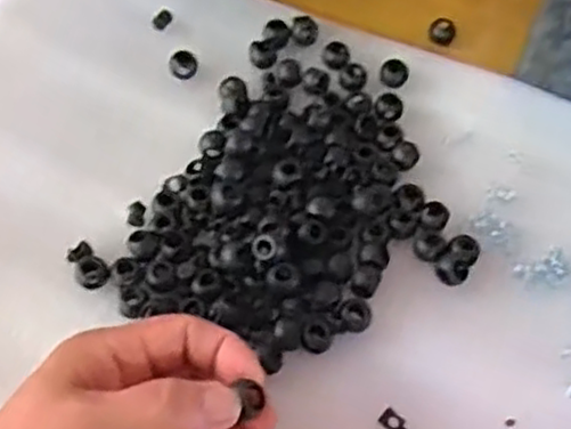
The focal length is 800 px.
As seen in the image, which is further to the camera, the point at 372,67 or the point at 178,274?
the point at 372,67

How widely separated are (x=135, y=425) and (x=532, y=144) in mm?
270

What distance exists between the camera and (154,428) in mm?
277

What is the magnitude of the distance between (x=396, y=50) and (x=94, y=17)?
0.17m

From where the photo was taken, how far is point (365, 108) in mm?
436

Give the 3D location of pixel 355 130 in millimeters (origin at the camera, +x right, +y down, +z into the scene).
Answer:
(36, -44, 424)

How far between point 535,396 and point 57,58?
0.963 ft

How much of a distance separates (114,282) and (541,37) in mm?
257

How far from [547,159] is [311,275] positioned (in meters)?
0.15

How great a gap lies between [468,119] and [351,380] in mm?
166

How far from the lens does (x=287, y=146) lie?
40.9 centimetres

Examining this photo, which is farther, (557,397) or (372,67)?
(372,67)

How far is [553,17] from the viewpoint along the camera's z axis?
16.70 inches

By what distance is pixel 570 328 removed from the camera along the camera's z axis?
38.3 cm

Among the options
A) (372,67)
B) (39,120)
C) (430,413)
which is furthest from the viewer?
(372,67)

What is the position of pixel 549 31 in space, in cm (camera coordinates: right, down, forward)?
(13.7, -9.5, 43.1)

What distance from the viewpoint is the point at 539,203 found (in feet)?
1.37

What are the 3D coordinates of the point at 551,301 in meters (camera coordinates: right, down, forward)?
(0.127, 0.042, 0.390)

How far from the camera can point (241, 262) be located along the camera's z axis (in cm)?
36.8

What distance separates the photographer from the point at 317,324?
1.196ft

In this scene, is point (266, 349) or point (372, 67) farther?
point (372, 67)

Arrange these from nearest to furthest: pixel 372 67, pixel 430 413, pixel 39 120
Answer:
pixel 430 413 < pixel 39 120 < pixel 372 67

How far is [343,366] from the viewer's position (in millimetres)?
362
